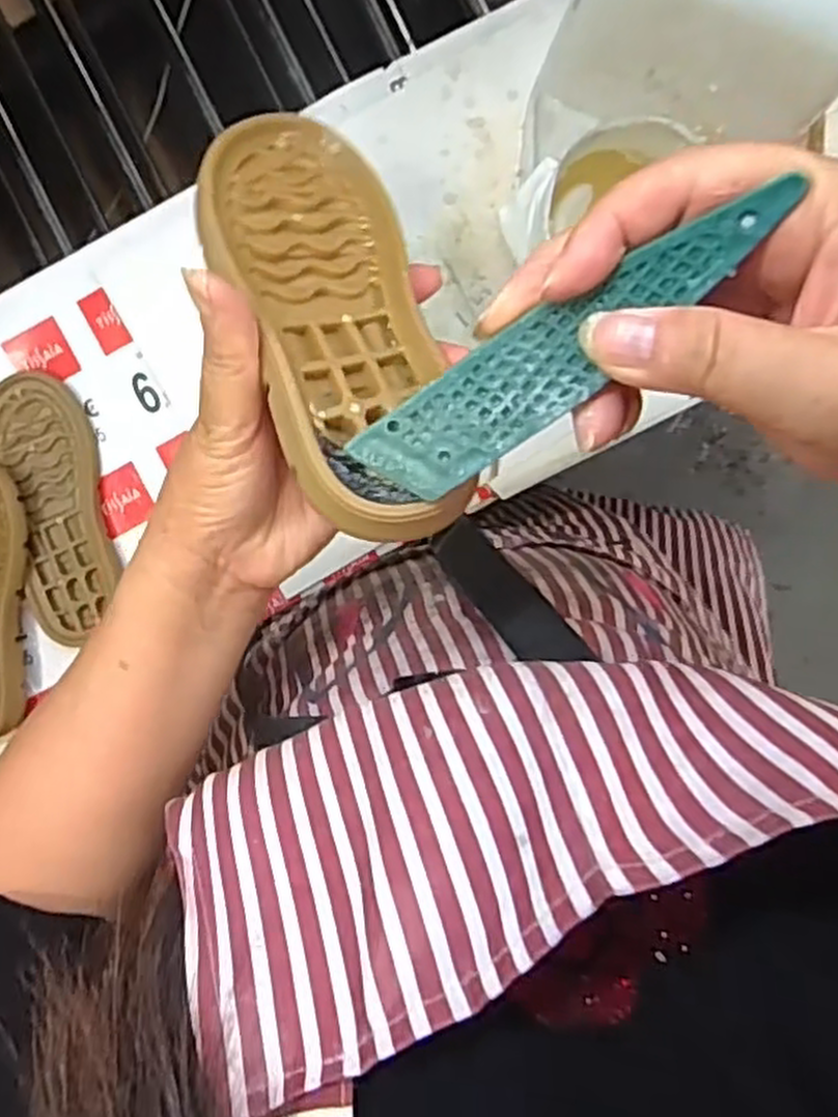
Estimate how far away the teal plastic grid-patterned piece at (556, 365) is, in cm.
21.5
